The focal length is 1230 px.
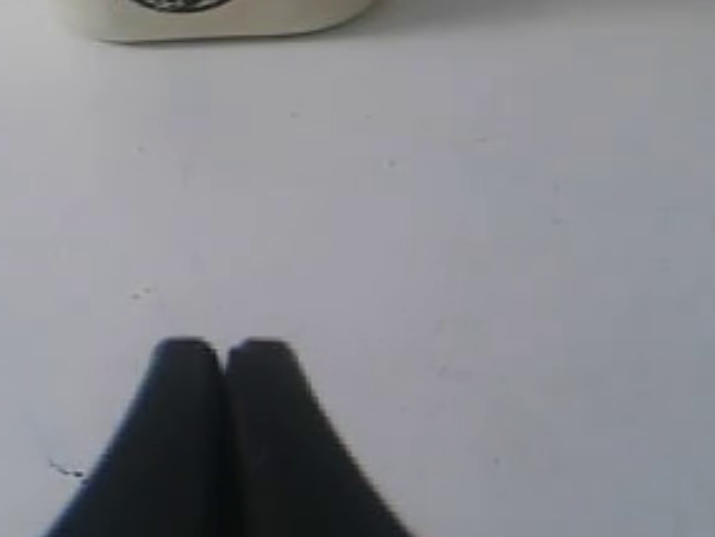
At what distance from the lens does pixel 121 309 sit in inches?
15.28

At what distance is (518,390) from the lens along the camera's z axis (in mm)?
361

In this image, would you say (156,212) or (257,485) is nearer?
(257,485)

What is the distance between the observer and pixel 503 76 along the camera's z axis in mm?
492

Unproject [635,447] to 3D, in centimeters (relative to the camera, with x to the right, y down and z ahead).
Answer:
(7.1, 4.5, 34.5)

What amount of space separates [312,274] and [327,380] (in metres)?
0.047

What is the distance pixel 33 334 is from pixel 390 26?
223 mm

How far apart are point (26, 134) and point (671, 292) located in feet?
0.790

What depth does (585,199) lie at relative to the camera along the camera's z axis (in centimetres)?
43.0

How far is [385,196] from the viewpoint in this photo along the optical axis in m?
0.431

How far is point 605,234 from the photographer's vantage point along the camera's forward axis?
414mm

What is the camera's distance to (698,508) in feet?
1.081

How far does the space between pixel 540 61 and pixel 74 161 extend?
190 mm

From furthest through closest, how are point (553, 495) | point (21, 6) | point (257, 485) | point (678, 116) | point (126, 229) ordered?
1. point (21, 6)
2. point (678, 116)
3. point (126, 229)
4. point (553, 495)
5. point (257, 485)

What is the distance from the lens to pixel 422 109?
47.4 cm

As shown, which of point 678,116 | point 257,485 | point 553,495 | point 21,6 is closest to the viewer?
point 257,485

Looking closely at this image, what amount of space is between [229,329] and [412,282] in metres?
0.060

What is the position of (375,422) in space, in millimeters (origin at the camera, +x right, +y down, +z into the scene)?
(4, 42, 351)

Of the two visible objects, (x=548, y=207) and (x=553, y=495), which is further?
(x=548, y=207)

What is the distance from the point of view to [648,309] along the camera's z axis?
15.21 inches

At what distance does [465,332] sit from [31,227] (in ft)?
0.506

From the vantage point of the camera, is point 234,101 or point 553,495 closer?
point 553,495

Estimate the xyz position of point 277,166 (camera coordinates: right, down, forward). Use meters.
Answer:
(-0.029, -0.036, 0.447)
